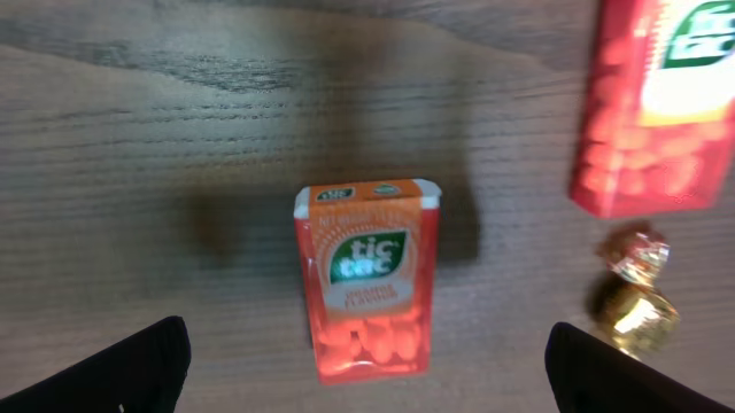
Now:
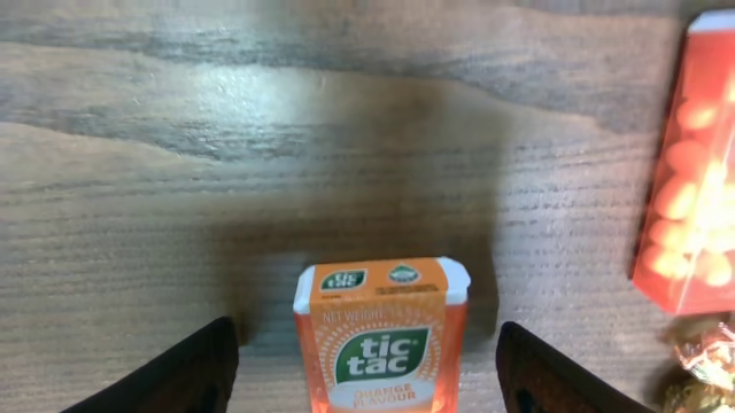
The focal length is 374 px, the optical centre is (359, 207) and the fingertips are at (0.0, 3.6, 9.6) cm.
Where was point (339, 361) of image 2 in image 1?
[332, 263]
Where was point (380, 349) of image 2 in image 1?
[367, 250]
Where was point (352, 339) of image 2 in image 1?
[343, 241]
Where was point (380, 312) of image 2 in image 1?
[367, 216]
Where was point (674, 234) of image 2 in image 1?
[602, 155]
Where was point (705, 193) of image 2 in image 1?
[624, 118]
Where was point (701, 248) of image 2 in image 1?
[622, 165]
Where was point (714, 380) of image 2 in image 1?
[636, 280]
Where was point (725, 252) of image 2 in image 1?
[641, 169]
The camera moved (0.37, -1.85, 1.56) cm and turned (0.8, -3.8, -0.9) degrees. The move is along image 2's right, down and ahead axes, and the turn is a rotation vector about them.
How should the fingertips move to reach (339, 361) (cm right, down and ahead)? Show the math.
Match in image 1: (332, 263)
Lens distortion: small
Without the rotation = (332, 263) rotated by (-0.8, 3.8, 0.9) degrees = (356, 268)
Shift in y = 268 - 361 = -93 px
Pixels from centre = 268 - 207 = 61 px
Depth = (focal length * move down - pixels from centre * move ahead) / shift = (374 * (-1.85) - 61 * 1.56) / (-93) = (-691.9 - 95.16) / (-93) = -787.06 / (-93) = 8.5 cm
Right of the camera = (x - centre x) * depth / focal length = (339 - 359) * 8.5 / 374 = -0.5 cm
Down from the camera = (y - centre y) * depth / focal length = (361 - 207) * 8.5 / 374 = 3.5 cm
Offset = (right, down, depth) - fingertips = (-0.5, 3.5, 8.5) - (0.0, 3.6, 9.6) = (-0.5, -0.1, -1.1) cm
Between the fingers? yes
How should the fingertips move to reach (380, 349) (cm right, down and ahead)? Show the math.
Match in image 1: (367, 250)
Lens distortion: small
Without the rotation = (367, 250) rotated by (-0.8, 3.8, 0.9) degrees = (391, 256)
Shift in y = 256 - 349 = -93 px
Pixels from centre = 256 - 207 = 49 px
Depth = (focal length * move down - pixels from centre * move ahead) / shift = (374 * (-1.85) - 49 * 1.56) / (-93) = (-691.9 - 76.44) / (-93) = -768.34 / (-93) = 8.3 cm
Right of the camera = (x - centre x) * depth / focal length = (380 - 359) * 8.3 / 374 = 0.5 cm
Down from the camera = (y - centre y) * depth / focal length = (349 - 207) * 8.3 / 374 = 3.2 cm
Offset = (right, down, depth) - fingertips = (0.5, 3.2, 8.3) - (0.0, 3.6, 9.6) = (0.5, -0.4, -1.3) cm
Between the fingers? yes
